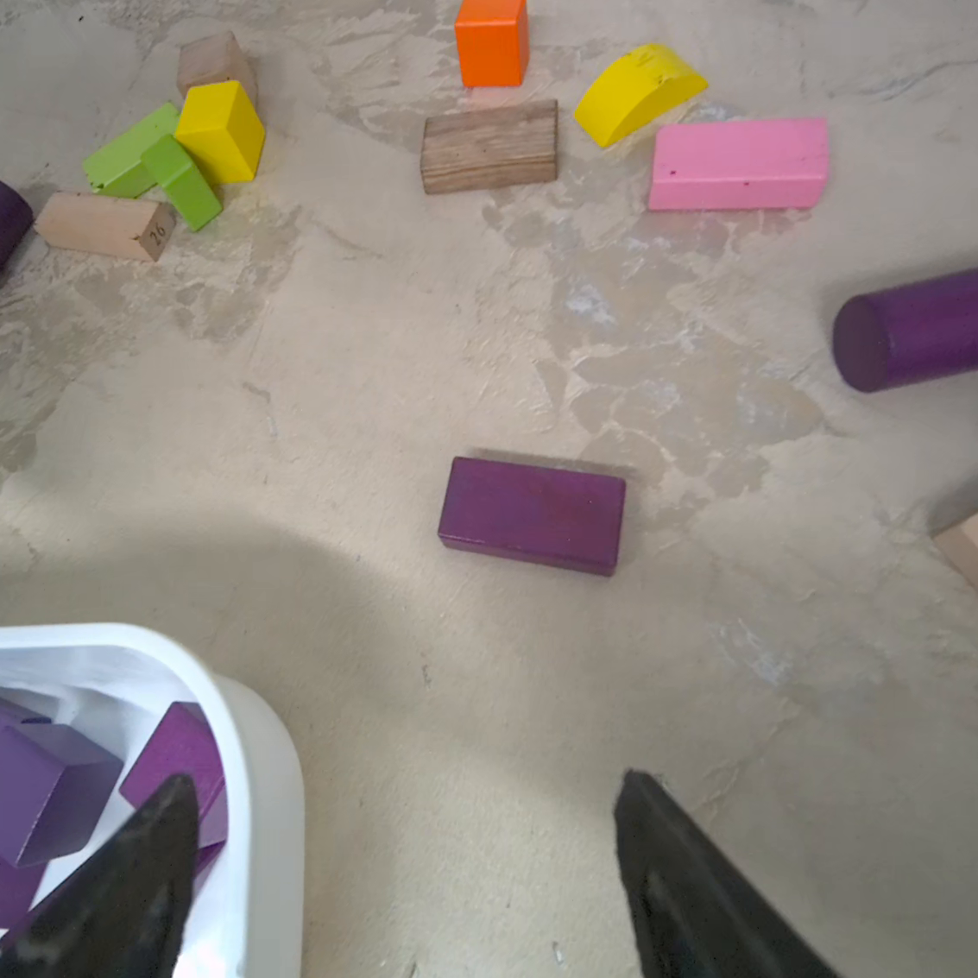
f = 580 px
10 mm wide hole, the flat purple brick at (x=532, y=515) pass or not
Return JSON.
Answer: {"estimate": false}
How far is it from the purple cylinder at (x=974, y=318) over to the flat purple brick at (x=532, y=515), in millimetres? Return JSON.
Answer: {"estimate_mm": 140}
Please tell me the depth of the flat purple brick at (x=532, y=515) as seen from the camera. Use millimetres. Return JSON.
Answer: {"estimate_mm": 197}
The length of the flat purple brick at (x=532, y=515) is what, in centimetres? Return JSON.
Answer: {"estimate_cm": 5.9}
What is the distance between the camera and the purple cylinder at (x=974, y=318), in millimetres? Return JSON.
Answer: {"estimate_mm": 172}
